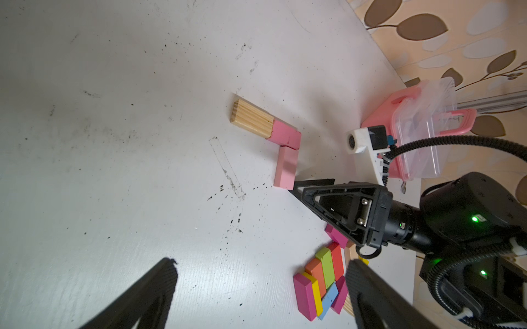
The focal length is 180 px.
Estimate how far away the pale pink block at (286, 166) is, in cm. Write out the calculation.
True span ≈ 5.9 cm
Edges: (283, 187), (289, 148)
Span in pixels = √((289 − 283)² + (187 − 148)²) = 39 px
Depth = focal length × true span / span in pixels = 180 × 5.9 / 39 = 27.2 cm
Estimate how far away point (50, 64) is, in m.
0.153
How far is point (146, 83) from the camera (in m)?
0.191
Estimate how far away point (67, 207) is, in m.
0.157
